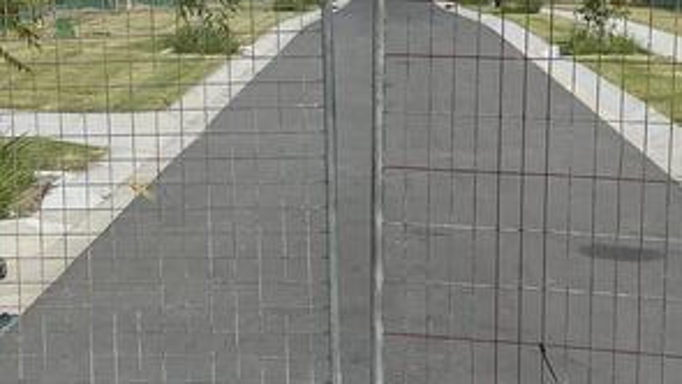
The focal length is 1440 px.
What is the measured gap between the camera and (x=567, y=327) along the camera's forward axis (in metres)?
8.37

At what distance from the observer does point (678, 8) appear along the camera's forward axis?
23.4 ft

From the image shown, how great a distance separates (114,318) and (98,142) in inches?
295

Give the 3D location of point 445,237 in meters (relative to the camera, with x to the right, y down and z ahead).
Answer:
(0.77, 0.34, 10.93)

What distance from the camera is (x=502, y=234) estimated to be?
36.3ft

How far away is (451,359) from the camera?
7.53m

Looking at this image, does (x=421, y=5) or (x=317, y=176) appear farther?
(x=317, y=176)

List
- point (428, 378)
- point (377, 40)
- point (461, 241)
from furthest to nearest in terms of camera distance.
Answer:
1. point (461, 241)
2. point (428, 378)
3. point (377, 40)

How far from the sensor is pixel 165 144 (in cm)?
1441

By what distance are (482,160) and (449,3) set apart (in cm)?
816

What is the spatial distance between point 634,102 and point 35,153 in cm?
879

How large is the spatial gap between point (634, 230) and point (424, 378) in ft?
15.5

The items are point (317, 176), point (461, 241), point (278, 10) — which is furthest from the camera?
point (317, 176)

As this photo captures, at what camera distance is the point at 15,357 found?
7.27m

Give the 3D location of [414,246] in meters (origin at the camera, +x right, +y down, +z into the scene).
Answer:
(0.54, 0.40, 10.64)

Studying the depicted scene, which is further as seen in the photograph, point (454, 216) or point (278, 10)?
point (454, 216)

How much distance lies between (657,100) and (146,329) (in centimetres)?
1033

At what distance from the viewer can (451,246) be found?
10525 millimetres

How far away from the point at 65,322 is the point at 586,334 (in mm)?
2948

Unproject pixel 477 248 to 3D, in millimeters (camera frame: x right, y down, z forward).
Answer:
(989, 417, 10680)

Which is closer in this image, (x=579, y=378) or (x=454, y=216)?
(x=579, y=378)

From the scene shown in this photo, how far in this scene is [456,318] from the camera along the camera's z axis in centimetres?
852

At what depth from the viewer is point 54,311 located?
8.34 m
